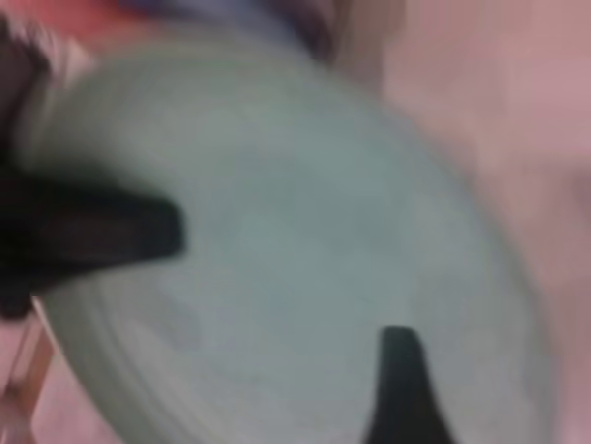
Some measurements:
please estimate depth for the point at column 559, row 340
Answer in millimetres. 267 millimetres
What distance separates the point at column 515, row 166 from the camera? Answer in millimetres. 295 millimetres
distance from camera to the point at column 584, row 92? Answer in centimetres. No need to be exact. 27 centimetres
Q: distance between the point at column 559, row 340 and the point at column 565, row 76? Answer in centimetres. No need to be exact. 13 centimetres
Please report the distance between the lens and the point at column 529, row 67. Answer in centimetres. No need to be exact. 29 centimetres
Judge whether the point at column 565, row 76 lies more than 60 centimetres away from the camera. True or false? false
